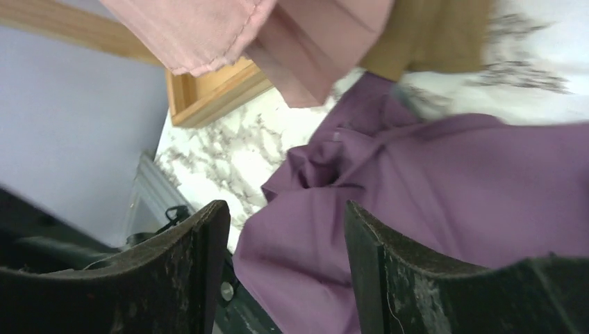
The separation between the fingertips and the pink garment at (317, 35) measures 10.5cm.
